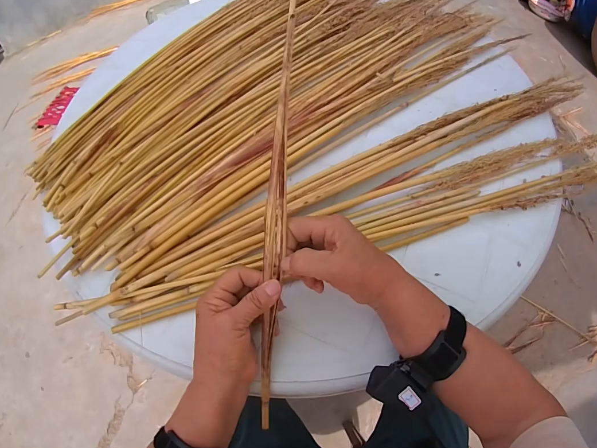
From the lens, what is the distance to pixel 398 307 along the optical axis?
0.941 feet

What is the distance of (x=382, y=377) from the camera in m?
0.286

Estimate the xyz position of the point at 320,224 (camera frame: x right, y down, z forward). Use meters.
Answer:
(0.018, 0.000, 0.300)

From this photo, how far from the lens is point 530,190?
1.336ft

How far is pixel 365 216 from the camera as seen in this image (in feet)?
1.308

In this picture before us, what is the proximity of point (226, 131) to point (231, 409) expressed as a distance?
345mm

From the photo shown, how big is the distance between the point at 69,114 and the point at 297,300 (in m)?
0.563

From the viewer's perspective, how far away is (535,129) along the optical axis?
45.9cm

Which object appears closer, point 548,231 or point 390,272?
point 390,272

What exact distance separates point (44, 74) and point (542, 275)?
10.603 feet

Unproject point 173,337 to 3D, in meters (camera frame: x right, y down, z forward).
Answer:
(-0.136, 0.122, 0.352)

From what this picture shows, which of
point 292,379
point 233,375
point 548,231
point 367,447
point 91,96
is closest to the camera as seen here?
point 233,375

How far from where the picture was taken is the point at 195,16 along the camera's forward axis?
2.444 ft

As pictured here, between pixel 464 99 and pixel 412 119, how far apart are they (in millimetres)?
114

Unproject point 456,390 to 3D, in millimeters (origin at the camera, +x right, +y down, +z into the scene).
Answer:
(146, 149, 273)

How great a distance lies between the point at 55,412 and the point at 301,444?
997 millimetres

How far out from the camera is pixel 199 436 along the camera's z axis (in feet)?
0.842

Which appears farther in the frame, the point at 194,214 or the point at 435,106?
the point at 435,106

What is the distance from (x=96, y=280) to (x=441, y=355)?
394mm

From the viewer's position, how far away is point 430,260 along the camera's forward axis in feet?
1.234

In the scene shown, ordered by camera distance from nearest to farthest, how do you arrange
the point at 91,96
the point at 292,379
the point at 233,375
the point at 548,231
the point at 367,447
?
the point at 233,375, the point at 292,379, the point at 548,231, the point at 367,447, the point at 91,96

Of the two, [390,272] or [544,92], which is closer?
[390,272]

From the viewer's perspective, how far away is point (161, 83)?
52.3cm
